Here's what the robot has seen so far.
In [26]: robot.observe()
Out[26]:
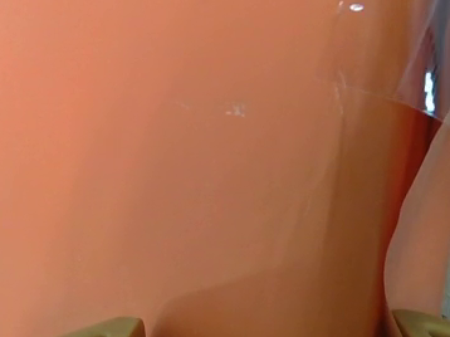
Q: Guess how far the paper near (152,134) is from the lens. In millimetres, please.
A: The paper near (152,134) sits about 99 mm away.
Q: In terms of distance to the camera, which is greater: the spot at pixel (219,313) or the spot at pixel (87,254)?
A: Looks like the spot at pixel (87,254).
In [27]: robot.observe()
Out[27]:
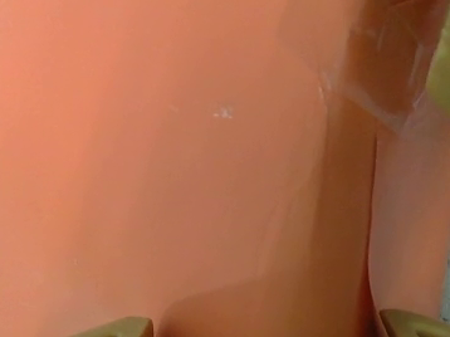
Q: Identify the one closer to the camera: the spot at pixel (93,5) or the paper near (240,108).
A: The paper near (240,108) is nearer the lens.
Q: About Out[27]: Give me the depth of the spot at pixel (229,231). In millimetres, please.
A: I'd say 86 mm.
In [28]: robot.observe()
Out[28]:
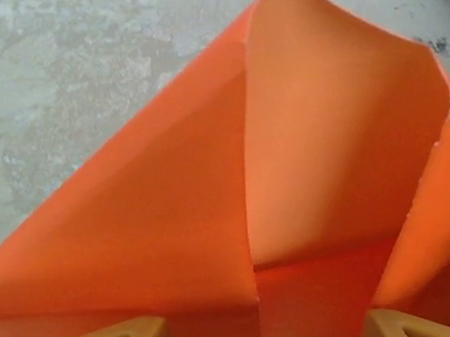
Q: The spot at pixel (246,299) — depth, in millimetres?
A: About 91 mm.
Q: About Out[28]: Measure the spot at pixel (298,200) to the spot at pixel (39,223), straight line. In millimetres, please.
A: Roughly 49 mm in a straight line.
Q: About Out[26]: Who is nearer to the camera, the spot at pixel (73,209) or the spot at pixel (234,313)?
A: The spot at pixel (234,313) is closer.
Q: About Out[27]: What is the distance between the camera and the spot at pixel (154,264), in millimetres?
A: Somewhere near 96 mm.
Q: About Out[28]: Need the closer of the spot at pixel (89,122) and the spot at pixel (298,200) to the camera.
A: The spot at pixel (298,200) is closer.
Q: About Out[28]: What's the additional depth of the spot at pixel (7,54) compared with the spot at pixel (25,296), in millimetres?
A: Around 227 mm, I think.
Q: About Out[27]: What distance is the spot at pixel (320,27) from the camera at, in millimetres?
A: 78 mm, roughly.
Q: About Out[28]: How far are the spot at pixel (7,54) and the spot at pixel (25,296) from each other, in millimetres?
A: About 266 mm.
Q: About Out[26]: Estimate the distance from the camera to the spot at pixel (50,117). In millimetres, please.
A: The spot at pixel (50,117) sits about 121 mm away.
